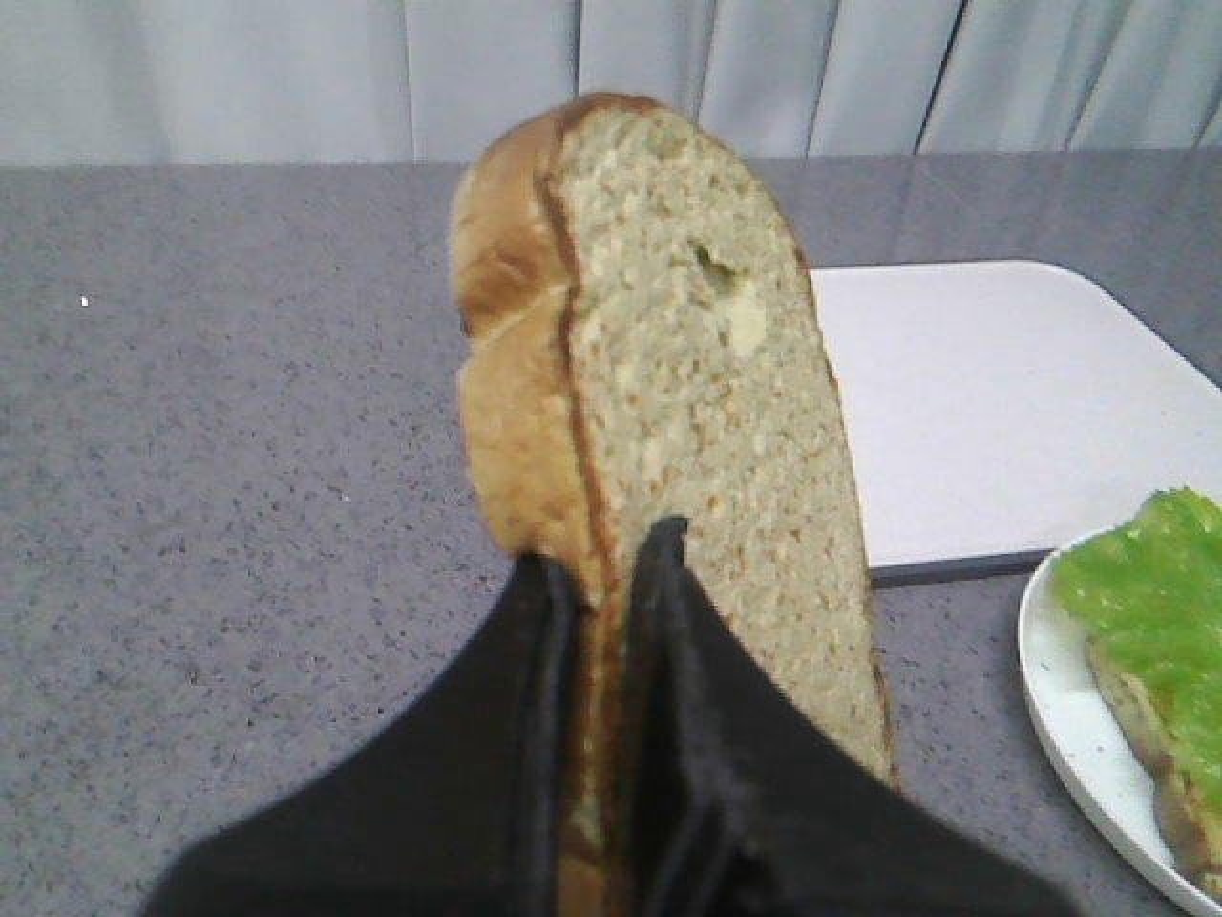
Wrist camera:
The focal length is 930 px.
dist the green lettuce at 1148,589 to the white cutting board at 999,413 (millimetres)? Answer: 140
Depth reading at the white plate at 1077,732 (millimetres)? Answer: 321
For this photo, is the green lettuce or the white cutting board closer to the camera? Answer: green lettuce
